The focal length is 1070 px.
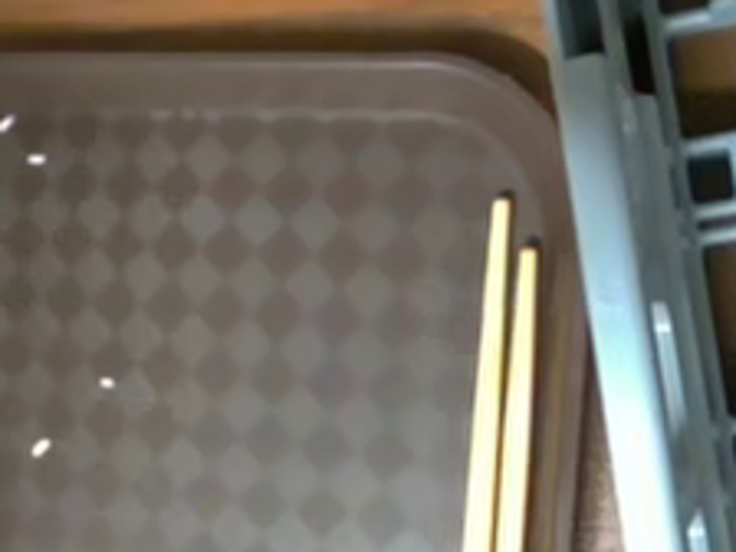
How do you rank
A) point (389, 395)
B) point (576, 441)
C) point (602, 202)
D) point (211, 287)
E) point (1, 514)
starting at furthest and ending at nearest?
point (1, 514), point (211, 287), point (389, 395), point (576, 441), point (602, 202)

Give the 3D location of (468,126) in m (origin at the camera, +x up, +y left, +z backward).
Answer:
(0.040, -0.027, -0.286)

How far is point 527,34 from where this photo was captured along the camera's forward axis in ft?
0.937

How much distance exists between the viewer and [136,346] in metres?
0.318

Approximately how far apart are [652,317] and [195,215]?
6.65 inches

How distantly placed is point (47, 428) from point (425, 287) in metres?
0.127

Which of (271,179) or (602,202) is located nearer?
(602,202)

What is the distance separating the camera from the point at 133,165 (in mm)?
321

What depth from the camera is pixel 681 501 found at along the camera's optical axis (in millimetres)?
176

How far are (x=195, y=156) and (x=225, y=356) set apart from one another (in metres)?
0.059

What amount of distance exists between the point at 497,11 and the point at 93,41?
12.8cm

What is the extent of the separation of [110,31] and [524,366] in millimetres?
165

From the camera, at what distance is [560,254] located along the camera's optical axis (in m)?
0.273

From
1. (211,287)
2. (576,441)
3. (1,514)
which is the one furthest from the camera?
(1,514)

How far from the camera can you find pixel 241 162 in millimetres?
309

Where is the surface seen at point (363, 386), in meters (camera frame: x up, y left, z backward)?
(-0.030, 0.001, -0.293)

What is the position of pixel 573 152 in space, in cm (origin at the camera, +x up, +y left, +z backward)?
(2.1, -3.5, -18.0)

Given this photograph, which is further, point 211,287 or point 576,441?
point 211,287

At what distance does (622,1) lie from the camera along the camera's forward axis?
237 millimetres

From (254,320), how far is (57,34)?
11.4 centimetres

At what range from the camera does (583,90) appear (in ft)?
0.590

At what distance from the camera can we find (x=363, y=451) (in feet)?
0.958

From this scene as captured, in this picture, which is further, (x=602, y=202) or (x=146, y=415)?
(x=146, y=415)
